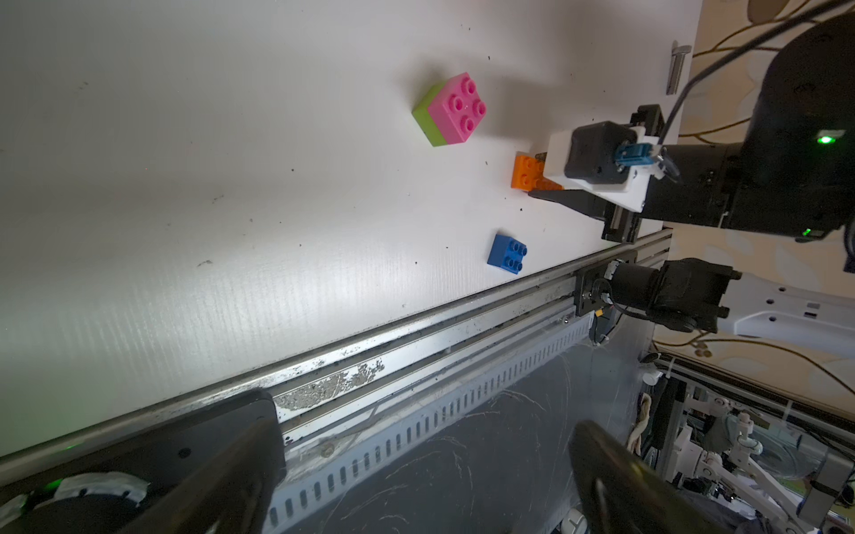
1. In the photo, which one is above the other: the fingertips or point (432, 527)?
the fingertips
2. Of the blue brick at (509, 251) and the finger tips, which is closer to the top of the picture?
the blue brick at (509, 251)
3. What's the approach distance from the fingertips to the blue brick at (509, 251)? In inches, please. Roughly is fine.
around 9 inches
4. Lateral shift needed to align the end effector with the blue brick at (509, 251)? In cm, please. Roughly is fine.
right 9 centimetres
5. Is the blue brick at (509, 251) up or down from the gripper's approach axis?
down
